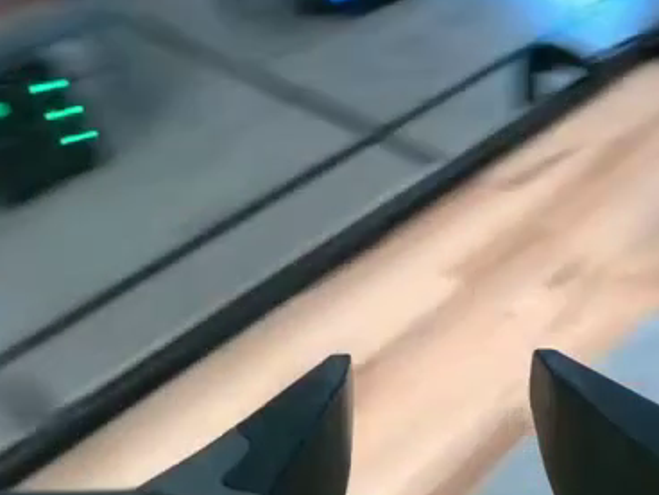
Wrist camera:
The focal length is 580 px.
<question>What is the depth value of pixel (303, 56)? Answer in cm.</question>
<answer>approx. 278.3 centimeters</answer>
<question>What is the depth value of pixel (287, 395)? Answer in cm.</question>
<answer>approx. 8.5 centimeters</answer>
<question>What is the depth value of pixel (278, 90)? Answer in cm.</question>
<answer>approx. 256.6 centimeters</answer>
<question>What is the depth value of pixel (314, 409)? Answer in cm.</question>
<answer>approx. 8.0 centimeters</answer>
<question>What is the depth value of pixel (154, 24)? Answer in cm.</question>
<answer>approx. 345.7 centimeters</answer>
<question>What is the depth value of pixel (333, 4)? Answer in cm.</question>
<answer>approx. 298.1 centimeters</answer>
